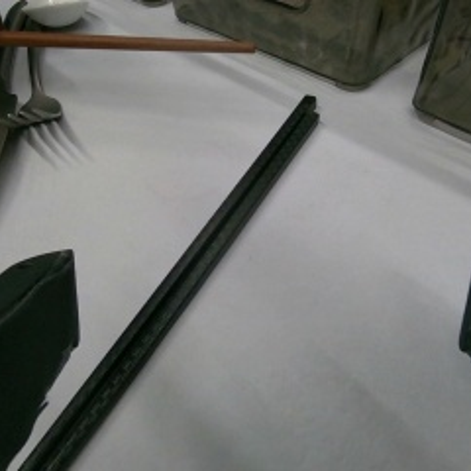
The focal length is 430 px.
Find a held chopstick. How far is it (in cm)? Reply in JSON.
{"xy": [104, 40], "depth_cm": 21.2}
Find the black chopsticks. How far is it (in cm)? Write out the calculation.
Pixel: (203, 265)
Opposite edges: (164, 281), (190, 301)
Apparent span = sqrt((190 - 164)^2 + (301 - 281)^2) = 33 px
Physical span ≈ 1.2 cm
Distance = focal length * physical span / apparent span = 430 * 1.2 / 33 = 15.6 cm
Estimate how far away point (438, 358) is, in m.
0.125
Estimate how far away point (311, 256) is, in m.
0.154
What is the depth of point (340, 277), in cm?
14.6
